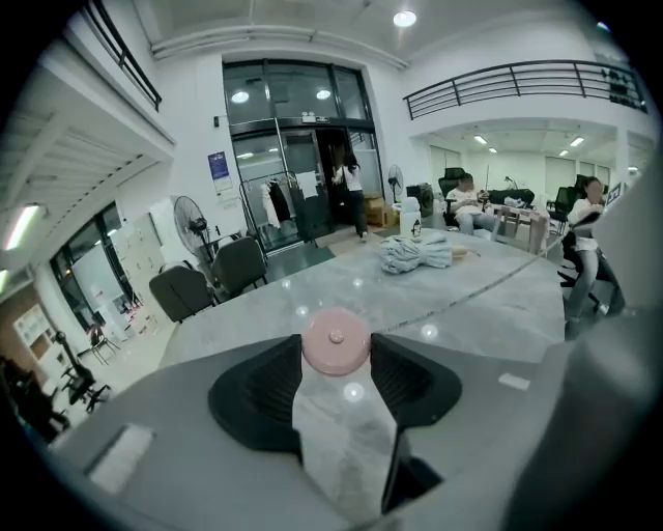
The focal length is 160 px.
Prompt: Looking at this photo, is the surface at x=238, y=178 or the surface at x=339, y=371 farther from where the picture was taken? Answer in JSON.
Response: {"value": "surface at x=238, y=178"}

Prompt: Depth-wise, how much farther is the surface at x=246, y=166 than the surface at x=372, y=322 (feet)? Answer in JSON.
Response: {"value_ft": 7.0}

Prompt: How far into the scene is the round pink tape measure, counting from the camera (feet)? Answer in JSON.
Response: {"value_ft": 0.3}

